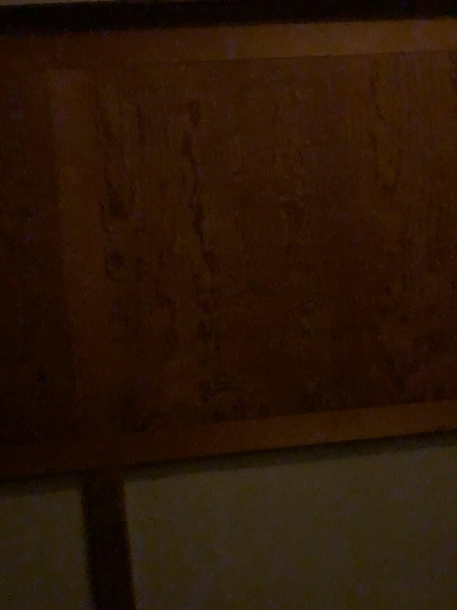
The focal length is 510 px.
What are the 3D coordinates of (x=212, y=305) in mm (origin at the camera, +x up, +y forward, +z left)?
(-21, 1578, 48)

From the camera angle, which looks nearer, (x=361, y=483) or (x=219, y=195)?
(x=219, y=195)

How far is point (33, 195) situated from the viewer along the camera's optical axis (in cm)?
150

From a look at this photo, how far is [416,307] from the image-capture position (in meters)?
1.65

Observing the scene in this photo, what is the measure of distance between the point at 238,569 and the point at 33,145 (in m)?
1.45

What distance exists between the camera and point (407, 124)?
1.63 m

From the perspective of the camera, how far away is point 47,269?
4.98 feet

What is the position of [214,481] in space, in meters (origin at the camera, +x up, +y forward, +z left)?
(-0.58, 1.62, 0.04)

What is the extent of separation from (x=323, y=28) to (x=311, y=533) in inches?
63.0

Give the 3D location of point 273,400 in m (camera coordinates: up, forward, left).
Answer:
(-0.32, 1.61, -0.15)

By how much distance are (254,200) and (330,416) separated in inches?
28.6

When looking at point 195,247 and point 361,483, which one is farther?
point 361,483

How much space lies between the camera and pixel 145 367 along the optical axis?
5.12ft

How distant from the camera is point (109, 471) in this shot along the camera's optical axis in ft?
5.10

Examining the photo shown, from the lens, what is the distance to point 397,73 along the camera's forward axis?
5.32 feet

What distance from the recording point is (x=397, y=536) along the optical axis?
169 centimetres

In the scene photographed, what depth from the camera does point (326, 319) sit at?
162 centimetres

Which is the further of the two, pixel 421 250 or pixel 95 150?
pixel 421 250

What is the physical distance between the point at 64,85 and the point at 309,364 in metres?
1.12

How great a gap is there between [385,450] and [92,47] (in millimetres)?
1554

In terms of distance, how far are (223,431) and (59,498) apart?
542 millimetres
